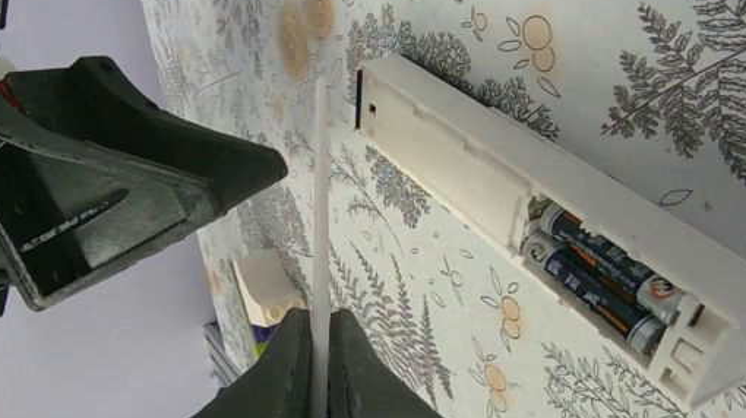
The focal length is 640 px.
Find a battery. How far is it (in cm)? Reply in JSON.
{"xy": [549, 256], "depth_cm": 16.9}
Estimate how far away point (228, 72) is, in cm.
44.6
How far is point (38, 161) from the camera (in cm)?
24.3
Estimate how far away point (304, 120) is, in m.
0.35
